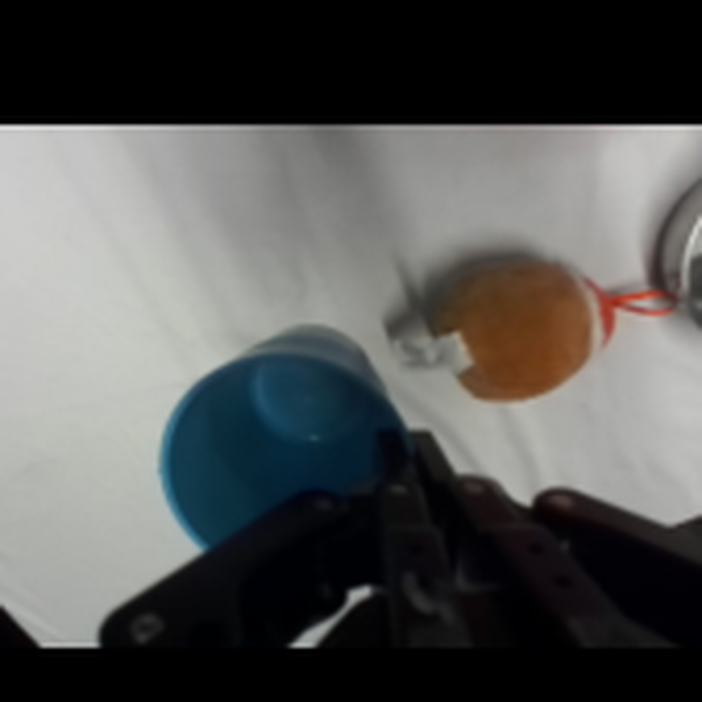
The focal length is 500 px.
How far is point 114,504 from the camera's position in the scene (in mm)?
457

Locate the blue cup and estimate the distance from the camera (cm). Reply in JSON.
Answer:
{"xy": [276, 442], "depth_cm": 20.6}

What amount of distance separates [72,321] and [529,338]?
1.135 ft

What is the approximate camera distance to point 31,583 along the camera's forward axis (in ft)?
1.595

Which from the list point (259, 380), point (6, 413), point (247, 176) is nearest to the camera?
point (259, 380)

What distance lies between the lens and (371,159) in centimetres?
36.7

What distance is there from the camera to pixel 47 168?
0.360 metres

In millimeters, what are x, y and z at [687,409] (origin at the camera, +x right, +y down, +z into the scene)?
(286, 51, 443)

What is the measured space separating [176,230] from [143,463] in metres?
0.212

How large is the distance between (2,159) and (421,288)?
31.9 cm

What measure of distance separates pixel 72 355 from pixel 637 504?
1.719 feet

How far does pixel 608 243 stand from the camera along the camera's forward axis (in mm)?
393

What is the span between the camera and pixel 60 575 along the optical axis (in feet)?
1.587

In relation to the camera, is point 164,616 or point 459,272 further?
point 459,272

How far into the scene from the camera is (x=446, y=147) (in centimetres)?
36.7

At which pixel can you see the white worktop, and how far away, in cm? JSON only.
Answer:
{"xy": [43, 276], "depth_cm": 38.5}

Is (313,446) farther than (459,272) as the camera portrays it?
No

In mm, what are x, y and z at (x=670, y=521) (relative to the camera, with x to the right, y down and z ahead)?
(303, 163, 484)

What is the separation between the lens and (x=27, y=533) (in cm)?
46.5
